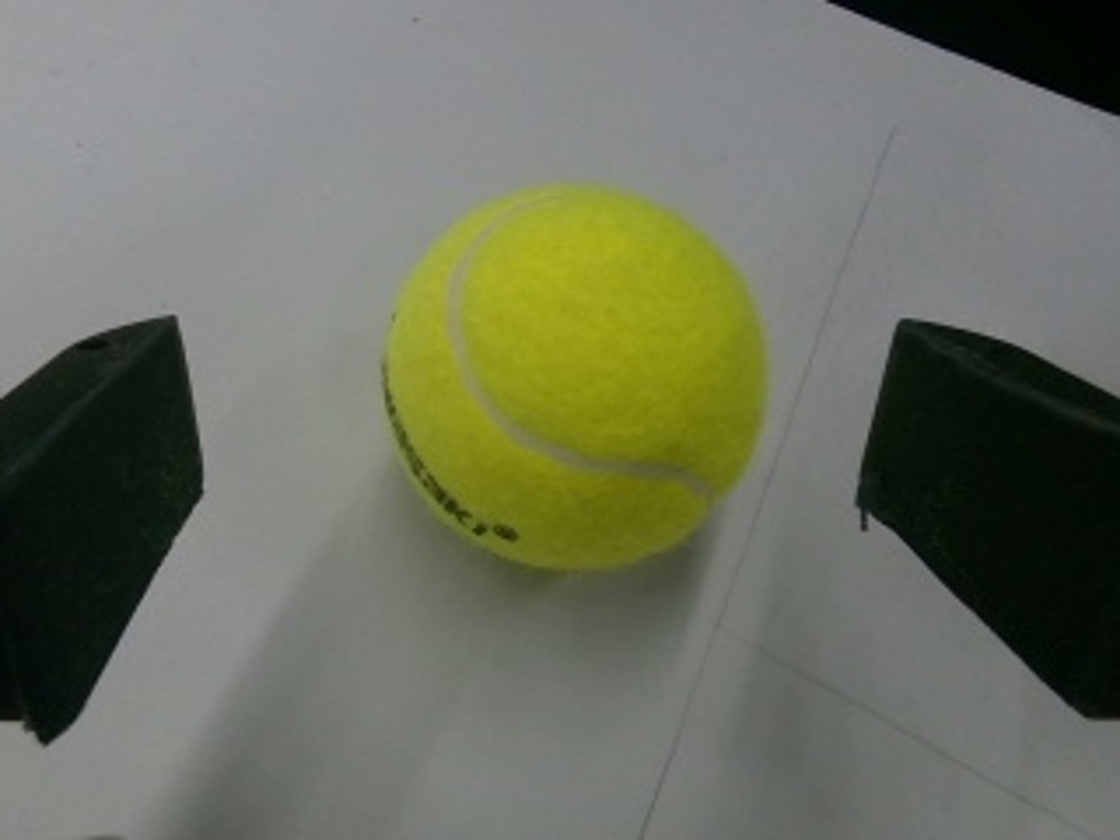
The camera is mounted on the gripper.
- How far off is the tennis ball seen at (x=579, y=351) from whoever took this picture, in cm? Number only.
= 10.5
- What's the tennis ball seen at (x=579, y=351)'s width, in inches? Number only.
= 2.3
